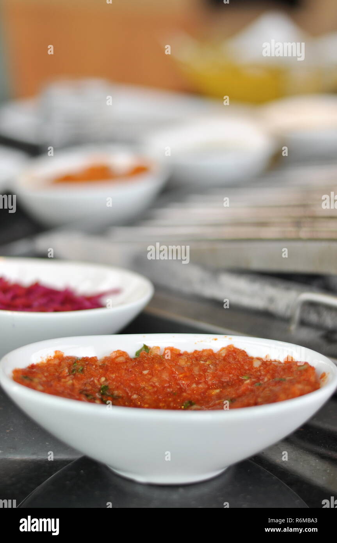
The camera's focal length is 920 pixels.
Q1. At what distance from the camera does the bowl foot base at (167, 477) appear in cm? Format: JSON
A1. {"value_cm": 39.2}

Q2. longest dimension the bowl foot base at (167, 477)
I need it in cm. Format: JSON
A2. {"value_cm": 4.9}

Q3. real length of the red tomato salsa at (171, 379) in cm? Format: JSON
A3. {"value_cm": 13.8}

Q4. What's the depth to the red tomato salsa at (171, 379) in cm? Format: JSON
A4. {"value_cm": 41.3}

